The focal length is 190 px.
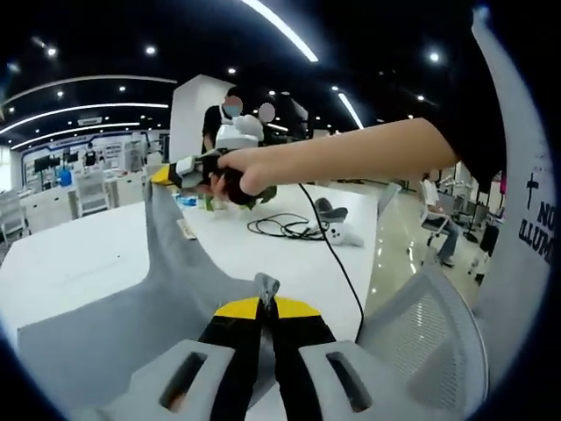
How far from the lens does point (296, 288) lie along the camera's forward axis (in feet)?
1.28

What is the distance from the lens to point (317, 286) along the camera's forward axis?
399mm

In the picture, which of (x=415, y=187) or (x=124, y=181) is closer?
(x=124, y=181)

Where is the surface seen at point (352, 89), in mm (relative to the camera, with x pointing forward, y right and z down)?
(3195, 1736, -2741)

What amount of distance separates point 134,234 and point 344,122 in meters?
5.97

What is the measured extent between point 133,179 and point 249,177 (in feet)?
8.93

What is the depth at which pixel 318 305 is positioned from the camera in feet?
1.11

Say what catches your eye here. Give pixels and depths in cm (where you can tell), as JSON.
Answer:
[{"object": "grey mesh chair", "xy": [429, 324]}, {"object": "white controller", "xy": [340, 233], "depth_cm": 60.0}, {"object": "white table", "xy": [70, 254]}, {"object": "grey towel", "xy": [166, 263]}, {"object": "white label", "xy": [186, 230]}, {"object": "coiled black cable", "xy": [285, 228]}]

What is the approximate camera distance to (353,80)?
2789mm

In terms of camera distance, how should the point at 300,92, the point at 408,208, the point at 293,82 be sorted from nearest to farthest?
the point at 293,82
the point at 300,92
the point at 408,208

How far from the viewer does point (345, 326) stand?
280 millimetres

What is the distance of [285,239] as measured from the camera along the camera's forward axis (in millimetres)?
632

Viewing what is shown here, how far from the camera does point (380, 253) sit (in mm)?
2279

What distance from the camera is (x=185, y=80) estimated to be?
2834mm

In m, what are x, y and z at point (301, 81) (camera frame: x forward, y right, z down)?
(3.156, 0.572, -2.772)

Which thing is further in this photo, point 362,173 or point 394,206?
point 394,206

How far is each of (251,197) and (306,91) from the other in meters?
4.45

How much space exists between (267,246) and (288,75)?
375.3cm
